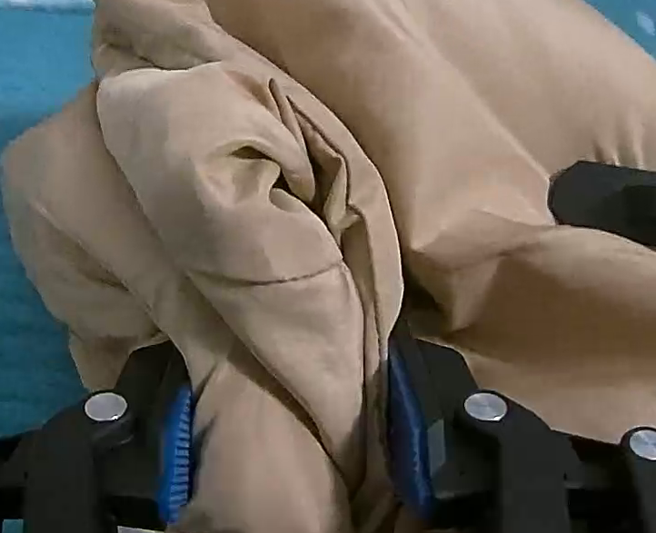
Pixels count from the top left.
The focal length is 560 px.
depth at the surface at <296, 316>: 4.1 in
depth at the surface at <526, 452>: 3.1 in
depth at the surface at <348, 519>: 4.1 in
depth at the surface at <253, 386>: 4.1 in
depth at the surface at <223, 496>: 3.9 in
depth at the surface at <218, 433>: 4.0 in
